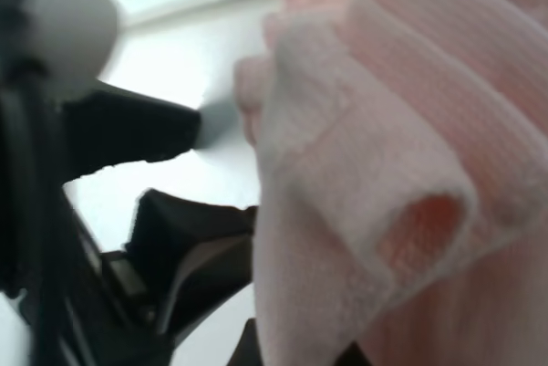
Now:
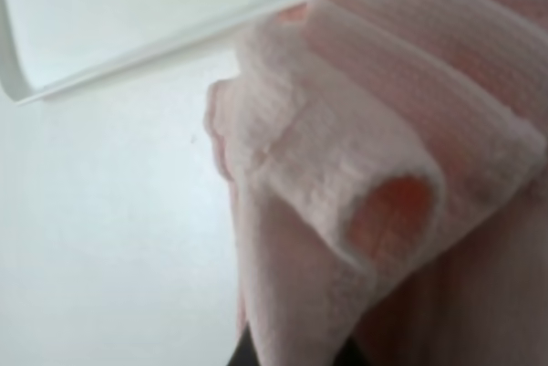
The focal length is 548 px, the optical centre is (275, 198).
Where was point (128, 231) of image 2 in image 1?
[127, 180]
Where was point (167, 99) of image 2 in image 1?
[180, 52]
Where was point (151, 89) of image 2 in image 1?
[164, 42]
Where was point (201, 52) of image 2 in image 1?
[220, 7]
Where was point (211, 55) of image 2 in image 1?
[231, 10]
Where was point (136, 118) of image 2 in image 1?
[145, 70]
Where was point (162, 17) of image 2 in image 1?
out of view
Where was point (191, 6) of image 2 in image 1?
out of view
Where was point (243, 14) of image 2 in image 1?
out of view
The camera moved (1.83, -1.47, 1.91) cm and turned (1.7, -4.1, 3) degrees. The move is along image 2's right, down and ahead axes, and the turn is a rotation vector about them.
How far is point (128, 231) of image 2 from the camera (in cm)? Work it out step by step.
In image 1: (127, 180)
Lens distortion: small
With the camera's turn undone = (127, 180) rotated by (-1.7, 4.1, -3) degrees = (168, 203)
Disparity in x = 168 − 128 = 40 px
Pixels from centre = 168 − 275 = -107 px
Depth = (focal length × move right − pixels from centre × move ahead) ÷ disparity = (548 × 1.83 − (-107) × 1.91) ÷ 40 = (1002.84 − (-204.37)) ÷ 40 = 1207.21 ÷ 40 = 30.2 cm
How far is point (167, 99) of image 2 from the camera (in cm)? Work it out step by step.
In image 1: (180, 52)
Lens distortion: small
With the camera's turn undone = (180, 52) rotated by (-1.7, 4.1, -3) degrees = (214, 75)
Disparity in x = 214 − 167 = 47 px
Pixels from centre = 214 − 275 = -61 px
Depth = (focal length × move right − pixels from centre × move ahead) ÷ disparity = (548 × 1.83 − (-61) × 1.91) ÷ 47 = (1002.84 − (-116.51)) ÷ 47 = 1119.35 ÷ 47 = 23.8 cm
